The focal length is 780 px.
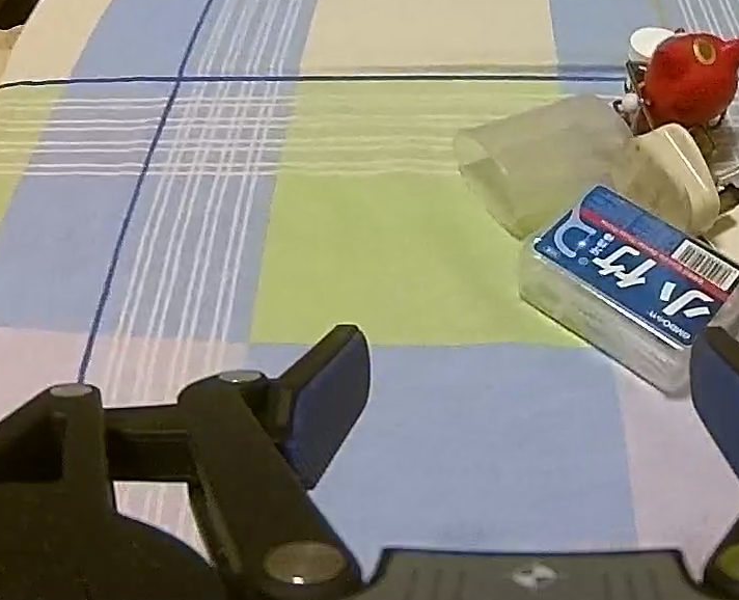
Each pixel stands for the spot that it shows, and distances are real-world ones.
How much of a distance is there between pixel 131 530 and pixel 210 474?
1.4 centimetres

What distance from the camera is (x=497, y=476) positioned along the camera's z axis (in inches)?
11.00

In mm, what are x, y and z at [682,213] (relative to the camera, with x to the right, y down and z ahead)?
(130, -34, 303)

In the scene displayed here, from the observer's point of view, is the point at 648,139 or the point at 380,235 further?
the point at 380,235

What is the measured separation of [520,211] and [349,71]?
0.480ft

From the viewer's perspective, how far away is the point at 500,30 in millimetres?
432

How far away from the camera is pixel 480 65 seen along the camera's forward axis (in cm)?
41.4

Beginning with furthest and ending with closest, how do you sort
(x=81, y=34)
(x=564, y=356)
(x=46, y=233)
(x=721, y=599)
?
1. (x=81, y=34)
2. (x=46, y=233)
3. (x=564, y=356)
4. (x=721, y=599)

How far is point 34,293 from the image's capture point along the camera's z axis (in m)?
0.346

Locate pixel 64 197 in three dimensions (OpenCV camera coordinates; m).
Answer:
(-0.160, -0.046, 0.380)

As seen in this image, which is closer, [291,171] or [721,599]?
[721,599]

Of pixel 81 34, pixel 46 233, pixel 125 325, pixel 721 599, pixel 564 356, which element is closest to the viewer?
pixel 721 599

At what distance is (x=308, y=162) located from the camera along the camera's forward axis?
382 mm

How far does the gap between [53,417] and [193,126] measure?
33.2 centimetres

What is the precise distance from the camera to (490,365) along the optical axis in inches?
12.07

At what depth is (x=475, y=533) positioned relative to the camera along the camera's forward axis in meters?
0.268

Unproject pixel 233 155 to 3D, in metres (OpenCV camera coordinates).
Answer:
(-0.071, -0.072, 0.389)

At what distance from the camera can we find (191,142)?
397 millimetres

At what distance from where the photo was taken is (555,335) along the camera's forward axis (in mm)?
311

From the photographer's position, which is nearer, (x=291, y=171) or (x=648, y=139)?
(x=648, y=139)

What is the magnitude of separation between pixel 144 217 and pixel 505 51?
22.0cm

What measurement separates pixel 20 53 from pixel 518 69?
0.321 metres
